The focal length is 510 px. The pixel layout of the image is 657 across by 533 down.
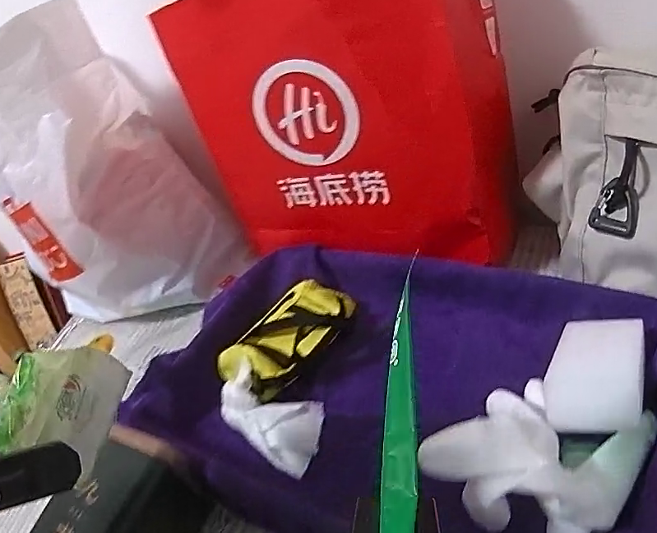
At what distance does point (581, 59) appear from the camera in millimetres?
296

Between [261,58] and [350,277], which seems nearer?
[261,58]

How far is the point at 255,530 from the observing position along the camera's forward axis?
26.7 cm

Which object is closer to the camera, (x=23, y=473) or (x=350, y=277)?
(x=23, y=473)

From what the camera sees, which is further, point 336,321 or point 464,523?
point 336,321

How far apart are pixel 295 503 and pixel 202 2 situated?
33.9 centimetres

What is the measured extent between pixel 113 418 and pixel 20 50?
13.18 inches

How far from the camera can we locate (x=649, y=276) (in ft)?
0.904

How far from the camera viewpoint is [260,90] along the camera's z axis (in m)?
0.358

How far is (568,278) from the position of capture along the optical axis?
0.338 metres

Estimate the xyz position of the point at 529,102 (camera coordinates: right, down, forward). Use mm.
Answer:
(165, -149, 398)

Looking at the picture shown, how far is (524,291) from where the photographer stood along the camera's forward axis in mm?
325

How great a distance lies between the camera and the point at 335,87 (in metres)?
0.330

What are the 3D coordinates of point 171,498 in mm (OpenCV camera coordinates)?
(-94, 127, 258)

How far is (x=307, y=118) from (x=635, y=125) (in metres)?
0.219

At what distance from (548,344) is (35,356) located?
297mm

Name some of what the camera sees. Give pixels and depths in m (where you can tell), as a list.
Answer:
- yellow-black pouch (290,331): 0.365 m
- white soft toy (500,458): 0.187 m
- white sponge block (603,368): 0.227 m
- flat dark green packet (399,434)
- crumpled white tissue (278,421): 0.298 m
- towel (467,319): 0.349 m

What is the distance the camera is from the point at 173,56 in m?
0.375
